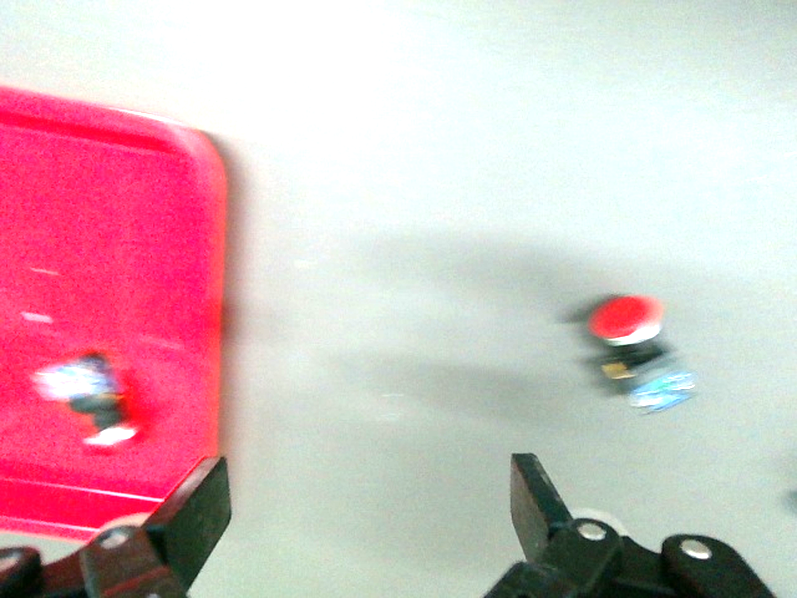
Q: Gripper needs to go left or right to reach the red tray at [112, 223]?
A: left
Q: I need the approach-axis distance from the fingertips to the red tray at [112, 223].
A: 6.7 inches
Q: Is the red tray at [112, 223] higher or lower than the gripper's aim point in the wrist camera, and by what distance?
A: up 4.0 inches
